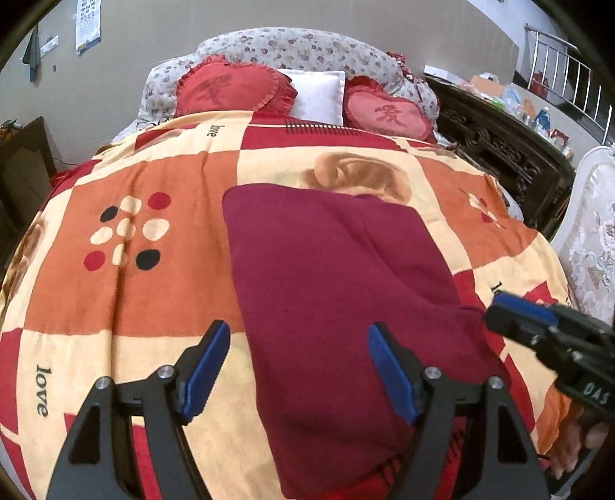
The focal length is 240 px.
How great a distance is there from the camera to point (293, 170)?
11.91 inches

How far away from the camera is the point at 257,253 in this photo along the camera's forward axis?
0.17 metres

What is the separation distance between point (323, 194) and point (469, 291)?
22.9 cm

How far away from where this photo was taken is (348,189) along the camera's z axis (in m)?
0.30

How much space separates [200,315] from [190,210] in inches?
5.34

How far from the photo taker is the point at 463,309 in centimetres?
15.7

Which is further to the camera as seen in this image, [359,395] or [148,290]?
[148,290]

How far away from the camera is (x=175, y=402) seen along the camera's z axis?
6.1 centimetres

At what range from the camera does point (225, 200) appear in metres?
0.22

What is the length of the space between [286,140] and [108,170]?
323 millimetres

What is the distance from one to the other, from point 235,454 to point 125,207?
12.24 inches

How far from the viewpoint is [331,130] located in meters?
0.42

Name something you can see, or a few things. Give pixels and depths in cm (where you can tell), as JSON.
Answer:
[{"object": "white pillow", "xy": [319, 94], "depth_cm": 67.3}, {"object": "dark carved cabinet", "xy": [511, 150]}, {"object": "white chair", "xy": [592, 239]}, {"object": "patterned bedspread", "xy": [135, 300], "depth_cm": 19.9}, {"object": "dark red garment", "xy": [338, 292], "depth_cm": 15.7}]

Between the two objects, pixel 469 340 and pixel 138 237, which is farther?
pixel 138 237

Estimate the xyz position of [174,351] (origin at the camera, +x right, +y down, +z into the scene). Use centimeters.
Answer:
(-10.9, 7.9, 17.8)

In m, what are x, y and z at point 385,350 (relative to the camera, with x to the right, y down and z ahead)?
(0.038, 0.038, 0.092)

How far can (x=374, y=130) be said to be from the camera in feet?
2.48

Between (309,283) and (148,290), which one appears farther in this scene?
(148,290)
